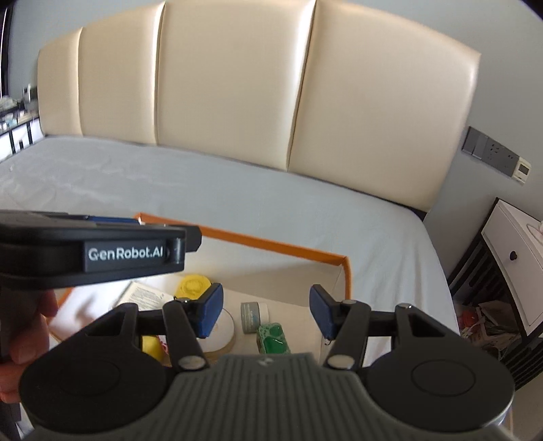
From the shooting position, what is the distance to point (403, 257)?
45.2 cm

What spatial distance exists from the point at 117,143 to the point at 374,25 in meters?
0.862

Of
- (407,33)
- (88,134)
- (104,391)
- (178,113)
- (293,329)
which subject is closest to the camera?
(104,391)

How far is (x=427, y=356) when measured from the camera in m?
0.052

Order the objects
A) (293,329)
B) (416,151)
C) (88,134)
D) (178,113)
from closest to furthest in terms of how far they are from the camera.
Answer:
(293,329)
(416,151)
(178,113)
(88,134)

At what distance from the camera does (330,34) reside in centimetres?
43.6

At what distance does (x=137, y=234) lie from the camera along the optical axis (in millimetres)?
76

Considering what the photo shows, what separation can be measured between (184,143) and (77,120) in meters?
0.570

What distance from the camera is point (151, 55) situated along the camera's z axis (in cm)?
55.4

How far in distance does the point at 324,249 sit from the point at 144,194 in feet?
1.335

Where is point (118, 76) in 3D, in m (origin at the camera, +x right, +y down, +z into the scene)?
(-0.500, -0.511, 0.609)

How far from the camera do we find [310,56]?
0.489 m

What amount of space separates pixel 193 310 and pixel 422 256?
0.513 m

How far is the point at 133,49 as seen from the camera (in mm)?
546

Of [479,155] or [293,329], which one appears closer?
[293,329]

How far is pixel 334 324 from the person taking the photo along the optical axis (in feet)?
0.293

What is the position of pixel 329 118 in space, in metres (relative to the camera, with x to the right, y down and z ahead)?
(0.145, -0.273, 0.558)

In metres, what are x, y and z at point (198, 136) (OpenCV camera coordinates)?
(-0.209, -0.276, 0.680)

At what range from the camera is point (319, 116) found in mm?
563

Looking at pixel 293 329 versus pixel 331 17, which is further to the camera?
pixel 331 17

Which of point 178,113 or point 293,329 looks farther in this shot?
point 178,113

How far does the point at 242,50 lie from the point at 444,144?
556 millimetres

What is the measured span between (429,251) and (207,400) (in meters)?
0.578
